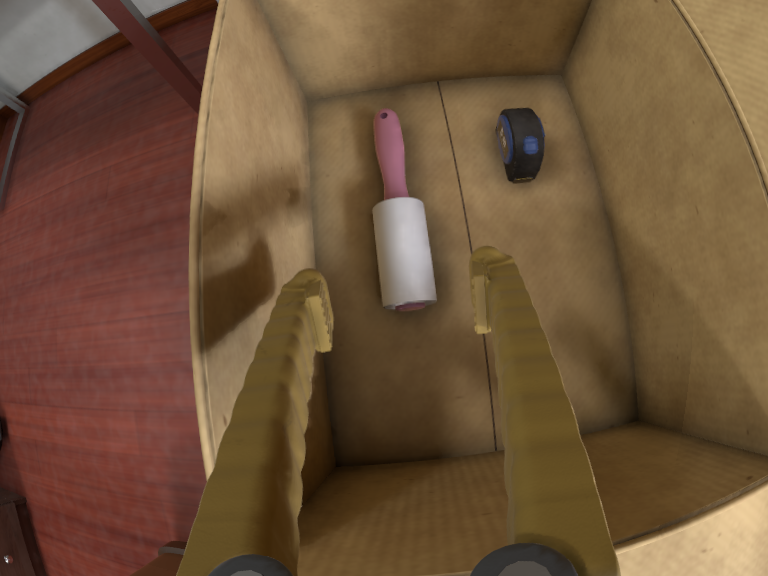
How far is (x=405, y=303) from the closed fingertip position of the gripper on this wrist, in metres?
0.128

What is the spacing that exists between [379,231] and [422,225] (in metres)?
0.041

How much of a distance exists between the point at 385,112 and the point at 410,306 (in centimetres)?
21.4

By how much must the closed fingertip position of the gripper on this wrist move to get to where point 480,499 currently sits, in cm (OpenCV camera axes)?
(5.9, 14.7, 1.2)

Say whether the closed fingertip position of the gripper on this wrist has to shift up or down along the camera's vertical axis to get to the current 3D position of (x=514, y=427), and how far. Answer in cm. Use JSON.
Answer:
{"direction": "down", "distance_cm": 3.2}

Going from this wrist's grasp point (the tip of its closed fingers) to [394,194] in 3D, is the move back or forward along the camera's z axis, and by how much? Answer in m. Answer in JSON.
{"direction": "forward", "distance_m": 0.150}

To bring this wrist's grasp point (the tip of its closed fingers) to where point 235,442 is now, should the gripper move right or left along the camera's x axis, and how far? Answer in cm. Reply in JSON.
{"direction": "left", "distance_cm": 4.9}

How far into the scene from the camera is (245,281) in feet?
0.780

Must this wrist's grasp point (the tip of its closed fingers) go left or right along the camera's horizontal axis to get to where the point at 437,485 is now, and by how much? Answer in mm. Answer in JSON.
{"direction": "right", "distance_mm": 34}

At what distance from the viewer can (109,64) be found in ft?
3.665

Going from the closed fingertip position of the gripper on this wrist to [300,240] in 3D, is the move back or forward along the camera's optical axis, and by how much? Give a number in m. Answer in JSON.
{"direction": "forward", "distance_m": 0.139}

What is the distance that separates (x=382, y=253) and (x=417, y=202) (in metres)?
0.061

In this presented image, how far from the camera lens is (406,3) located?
312 millimetres

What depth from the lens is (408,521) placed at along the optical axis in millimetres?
225

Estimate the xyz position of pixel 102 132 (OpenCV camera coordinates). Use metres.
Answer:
(-0.973, -0.538, 1.048)

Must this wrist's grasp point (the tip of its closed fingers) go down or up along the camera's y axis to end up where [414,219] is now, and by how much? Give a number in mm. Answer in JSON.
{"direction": "up", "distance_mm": 67}

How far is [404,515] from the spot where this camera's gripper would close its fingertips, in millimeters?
152

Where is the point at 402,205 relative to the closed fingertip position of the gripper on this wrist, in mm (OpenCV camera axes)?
(8, -80, 133)

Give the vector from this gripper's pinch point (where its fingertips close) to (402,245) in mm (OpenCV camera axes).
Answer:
(8, -41, 126)

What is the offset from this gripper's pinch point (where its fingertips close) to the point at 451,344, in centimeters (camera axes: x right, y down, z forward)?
(5.9, 5.5, 15.7)
